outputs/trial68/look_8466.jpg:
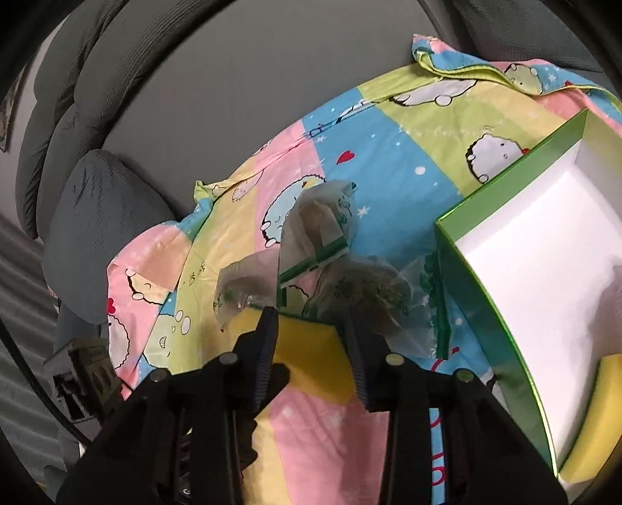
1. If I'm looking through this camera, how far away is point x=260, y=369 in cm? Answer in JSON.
{"value_cm": 7.7}
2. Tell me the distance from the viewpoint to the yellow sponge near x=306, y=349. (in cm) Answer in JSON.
{"value_cm": 13.1}
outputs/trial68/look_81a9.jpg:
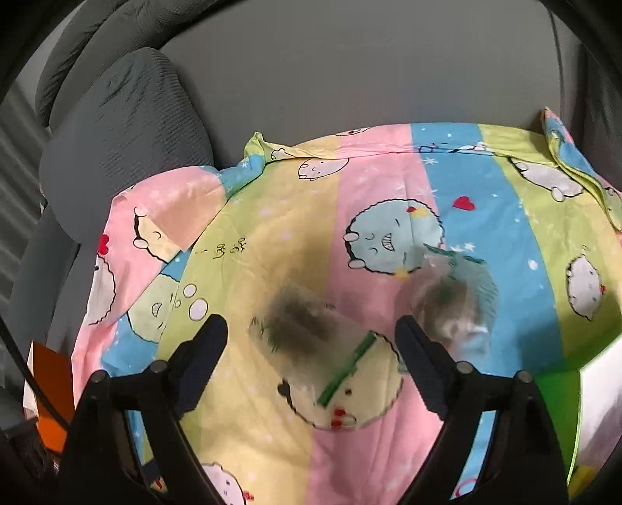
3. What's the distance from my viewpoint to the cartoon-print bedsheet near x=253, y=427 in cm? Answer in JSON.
{"value_cm": 17.3}
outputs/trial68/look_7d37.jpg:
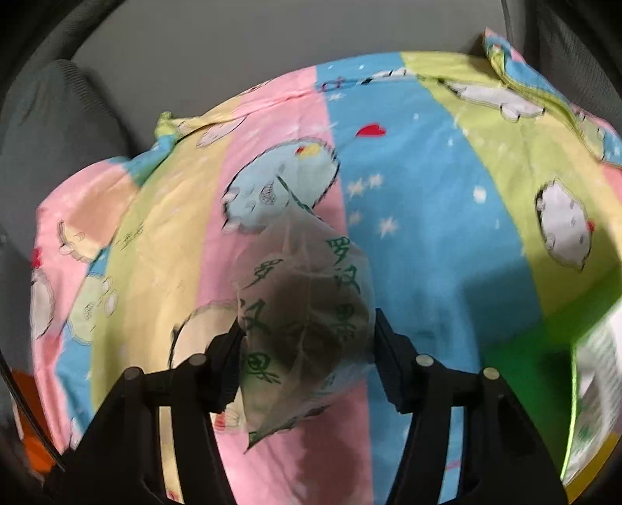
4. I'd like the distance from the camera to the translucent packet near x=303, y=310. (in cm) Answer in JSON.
{"value_cm": 8.9}
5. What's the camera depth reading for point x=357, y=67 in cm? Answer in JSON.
{"value_cm": 23.6}
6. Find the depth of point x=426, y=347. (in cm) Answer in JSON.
{"value_cm": 11.2}
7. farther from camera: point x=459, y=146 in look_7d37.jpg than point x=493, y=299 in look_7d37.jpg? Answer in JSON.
{"value": true}
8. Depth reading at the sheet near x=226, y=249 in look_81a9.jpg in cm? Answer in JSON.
{"value_cm": 31.2}
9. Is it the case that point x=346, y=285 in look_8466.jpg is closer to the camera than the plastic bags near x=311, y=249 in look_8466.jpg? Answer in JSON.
{"value": true}
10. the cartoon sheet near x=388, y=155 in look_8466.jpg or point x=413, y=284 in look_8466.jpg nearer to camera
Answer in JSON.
{"value": "point x=413, y=284 in look_8466.jpg"}
